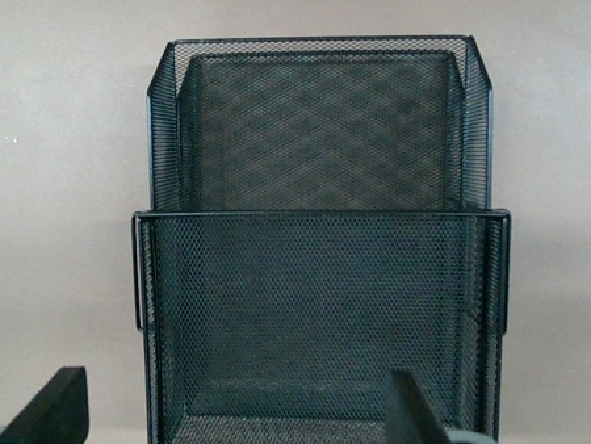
Which is nearer to us in this shot, the spot at pixel column 512, row 107 or the spot at pixel column 439, row 438? Reply in plain English. The nearer to the camera, of the spot at pixel column 512, row 107 and the spot at pixel column 439, row 438, is the spot at pixel column 439, row 438.
Distance from the spot at pixel column 512, row 107 to the spot at pixel column 378, row 103? Give it in cm. Reply in plain English. The distance separating the spot at pixel column 378, row 103 and the spot at pixel column 512, row 107 is roughly 12.4 cm.
How far is the spot at pixel column 54, row 88 from the spot at pixel column 439, row 438? Give it in cm. Reply in plain English. Between the spot at pixel column 54, row 88 and the spot at pixel column 439, row 438, the distance is 49.2 cm.
How far is the spot at pixel column 271, row 218 from where the picture was taken? Give it in cm. Reply in plain English. The estimated depth of the spot at pixel column 271, row 218 from the camera is 35.9 cm.
